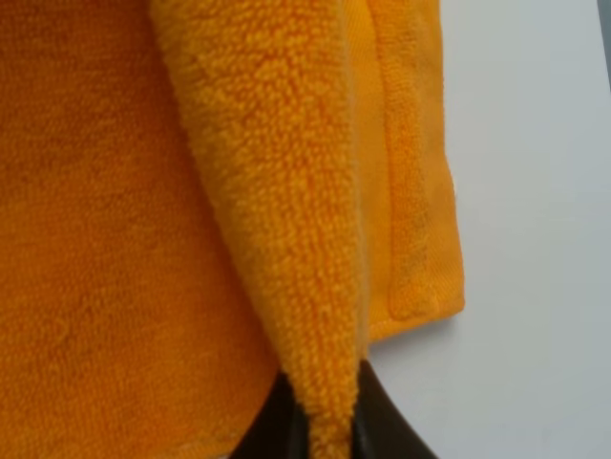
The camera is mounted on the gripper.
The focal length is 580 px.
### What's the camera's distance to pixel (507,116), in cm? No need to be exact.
24cm

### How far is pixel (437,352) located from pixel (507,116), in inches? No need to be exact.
4in

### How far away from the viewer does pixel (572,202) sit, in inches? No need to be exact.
10in

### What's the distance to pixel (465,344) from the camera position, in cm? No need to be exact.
24cm

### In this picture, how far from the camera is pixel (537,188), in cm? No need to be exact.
25cm

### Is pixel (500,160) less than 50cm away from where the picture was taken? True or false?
True

